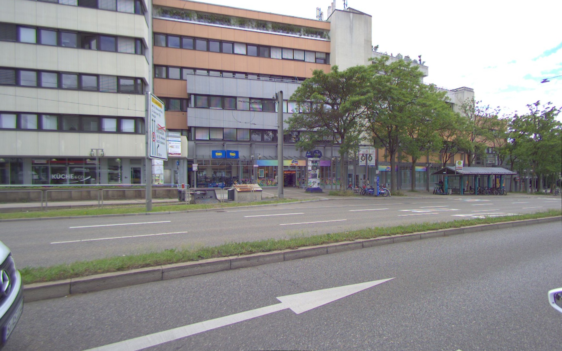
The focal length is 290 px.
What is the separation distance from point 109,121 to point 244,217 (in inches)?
953

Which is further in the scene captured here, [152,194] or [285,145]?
[285,145]

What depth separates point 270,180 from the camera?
37227mm

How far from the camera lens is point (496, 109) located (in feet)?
139

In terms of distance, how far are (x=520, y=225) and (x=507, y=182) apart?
54163 millimetres

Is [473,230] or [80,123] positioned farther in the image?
[80,123]

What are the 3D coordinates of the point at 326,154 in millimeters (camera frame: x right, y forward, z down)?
(5938, 39354, -3041)

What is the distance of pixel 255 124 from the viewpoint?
1440 inches

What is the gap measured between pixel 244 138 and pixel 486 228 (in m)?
30.5

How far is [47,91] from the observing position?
2657 centimetres

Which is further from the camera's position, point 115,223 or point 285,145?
point 285,145

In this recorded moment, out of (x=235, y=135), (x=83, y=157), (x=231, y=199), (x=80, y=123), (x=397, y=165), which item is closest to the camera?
(x=231, y=199)

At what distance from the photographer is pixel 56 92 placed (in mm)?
26695

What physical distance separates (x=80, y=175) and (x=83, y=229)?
25666 mm

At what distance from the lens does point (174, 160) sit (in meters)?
26.3

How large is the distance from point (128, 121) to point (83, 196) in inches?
496

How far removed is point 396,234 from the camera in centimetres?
680

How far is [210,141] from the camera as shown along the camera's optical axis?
107 feet

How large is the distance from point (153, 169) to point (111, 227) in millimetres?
16840

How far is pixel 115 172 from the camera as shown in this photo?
3196cm

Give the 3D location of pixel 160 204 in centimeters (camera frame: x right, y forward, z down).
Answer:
(-740, 1737, 153)

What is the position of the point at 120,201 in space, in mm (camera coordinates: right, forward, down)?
(-9921, 17576, 1402)

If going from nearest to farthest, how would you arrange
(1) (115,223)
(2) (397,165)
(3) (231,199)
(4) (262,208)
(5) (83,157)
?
(1) (115,223), (4) (262,208), (3) (231,199), (5) (83,157), (2) (397,165)
